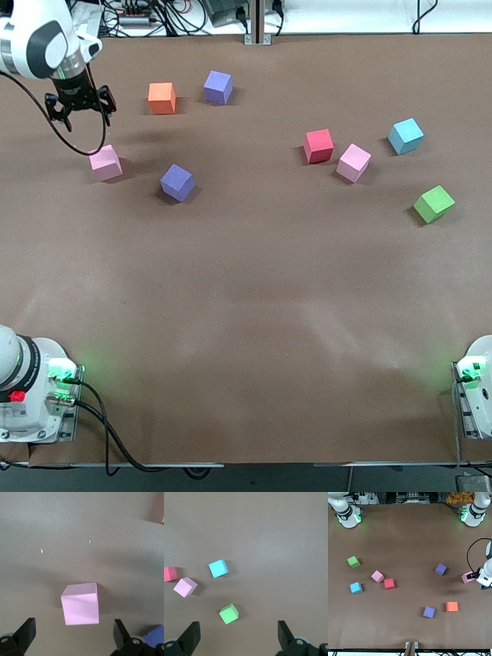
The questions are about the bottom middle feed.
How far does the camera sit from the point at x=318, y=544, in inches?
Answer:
23.6
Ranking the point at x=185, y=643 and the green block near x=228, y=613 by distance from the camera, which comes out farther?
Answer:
green block near x=228, y=613
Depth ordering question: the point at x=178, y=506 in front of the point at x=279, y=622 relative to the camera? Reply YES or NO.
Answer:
NO.
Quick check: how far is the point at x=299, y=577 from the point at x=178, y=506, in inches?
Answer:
25.2
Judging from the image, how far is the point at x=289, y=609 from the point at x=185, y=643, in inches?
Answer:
23.0
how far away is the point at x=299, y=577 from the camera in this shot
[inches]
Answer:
24.1
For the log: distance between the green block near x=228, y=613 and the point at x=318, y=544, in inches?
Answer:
20.1
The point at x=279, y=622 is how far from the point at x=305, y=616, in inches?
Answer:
22.3
